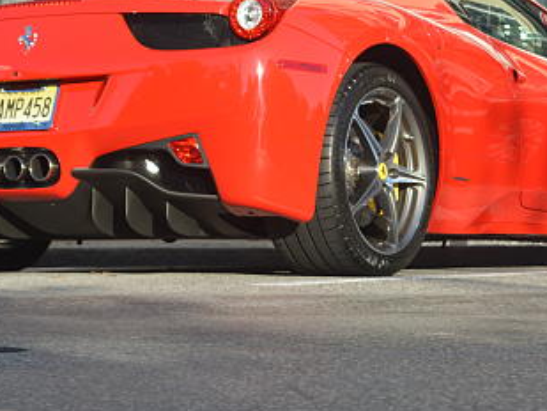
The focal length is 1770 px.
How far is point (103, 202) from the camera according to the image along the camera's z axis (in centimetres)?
575

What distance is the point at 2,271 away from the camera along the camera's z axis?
276 inches

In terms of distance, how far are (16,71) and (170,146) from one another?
2.10ft

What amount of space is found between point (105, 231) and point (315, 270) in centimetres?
76

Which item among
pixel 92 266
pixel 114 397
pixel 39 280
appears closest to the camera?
pixel 114 397

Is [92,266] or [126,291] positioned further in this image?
[92,266]

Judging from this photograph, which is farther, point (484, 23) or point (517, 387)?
point (484, 23)

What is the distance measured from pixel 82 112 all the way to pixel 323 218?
87cm

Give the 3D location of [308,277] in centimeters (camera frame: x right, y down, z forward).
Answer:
(12, 25, 613)

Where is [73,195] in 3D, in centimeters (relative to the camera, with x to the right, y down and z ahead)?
(-65, -3, 575)

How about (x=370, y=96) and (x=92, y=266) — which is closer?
(x=370, y=96)

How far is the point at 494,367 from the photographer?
12.7 feet

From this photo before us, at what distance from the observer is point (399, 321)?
4749mm

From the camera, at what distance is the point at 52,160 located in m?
5.73

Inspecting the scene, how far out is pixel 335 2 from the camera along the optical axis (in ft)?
19.6

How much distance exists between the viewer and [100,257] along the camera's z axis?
8298 mm

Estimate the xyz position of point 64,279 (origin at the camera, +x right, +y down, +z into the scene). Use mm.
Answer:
(-745, 262, 6286)

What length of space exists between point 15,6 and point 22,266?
1.62m

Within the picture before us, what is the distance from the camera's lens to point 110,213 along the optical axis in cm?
577

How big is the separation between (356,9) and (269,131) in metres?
0.65

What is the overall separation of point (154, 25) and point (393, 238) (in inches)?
46.3

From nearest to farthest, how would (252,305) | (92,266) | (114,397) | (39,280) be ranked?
(114,397), (252,305), (39,280), (92,266)

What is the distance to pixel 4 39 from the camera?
5.96 metres
